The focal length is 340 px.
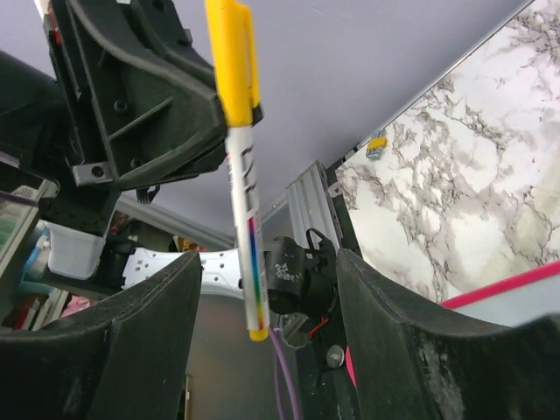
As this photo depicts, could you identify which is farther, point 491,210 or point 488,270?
point 491,210

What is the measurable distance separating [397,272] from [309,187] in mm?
287

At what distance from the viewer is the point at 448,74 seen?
0.53 m

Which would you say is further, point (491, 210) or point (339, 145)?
point (339, 145)

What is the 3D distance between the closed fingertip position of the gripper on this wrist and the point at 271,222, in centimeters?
59.3

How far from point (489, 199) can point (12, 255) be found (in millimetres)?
2259

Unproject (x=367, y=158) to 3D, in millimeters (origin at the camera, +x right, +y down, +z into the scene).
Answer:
(147, -91, 589)

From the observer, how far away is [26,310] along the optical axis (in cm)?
186.2

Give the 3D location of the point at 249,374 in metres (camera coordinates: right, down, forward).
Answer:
(-0.055, 0.274, 0.578)

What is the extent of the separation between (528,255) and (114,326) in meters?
0.39

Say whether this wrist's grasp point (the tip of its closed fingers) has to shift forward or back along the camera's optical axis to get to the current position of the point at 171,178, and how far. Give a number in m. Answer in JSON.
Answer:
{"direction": "forward", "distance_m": 0.026}

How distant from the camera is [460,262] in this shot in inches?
15.32

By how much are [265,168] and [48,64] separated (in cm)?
39.7

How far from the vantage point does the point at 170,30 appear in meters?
0.17

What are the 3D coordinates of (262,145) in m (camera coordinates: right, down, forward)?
(-0.037, -0.128, 0.666)

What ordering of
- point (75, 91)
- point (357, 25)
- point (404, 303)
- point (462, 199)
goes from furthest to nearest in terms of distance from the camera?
point (357, 25)
point (462, 199)
point (75, 91)
point (404, 303)

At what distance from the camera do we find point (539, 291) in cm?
18.1

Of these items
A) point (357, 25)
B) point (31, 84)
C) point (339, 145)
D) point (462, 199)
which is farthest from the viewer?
point (339, 145)

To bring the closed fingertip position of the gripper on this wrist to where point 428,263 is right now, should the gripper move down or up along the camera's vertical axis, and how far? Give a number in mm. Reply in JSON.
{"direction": "down", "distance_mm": 44}

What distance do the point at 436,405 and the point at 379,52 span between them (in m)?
0.58

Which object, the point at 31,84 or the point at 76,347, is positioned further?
the point at 31,84

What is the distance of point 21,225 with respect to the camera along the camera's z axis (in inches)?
78.35

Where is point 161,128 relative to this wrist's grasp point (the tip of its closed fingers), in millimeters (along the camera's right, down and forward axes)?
(-49, -58, 6)

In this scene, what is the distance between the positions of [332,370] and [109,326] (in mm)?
438

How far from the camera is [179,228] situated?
0.75 metres

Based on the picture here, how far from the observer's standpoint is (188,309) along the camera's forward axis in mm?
133

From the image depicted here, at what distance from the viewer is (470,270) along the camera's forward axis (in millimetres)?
378
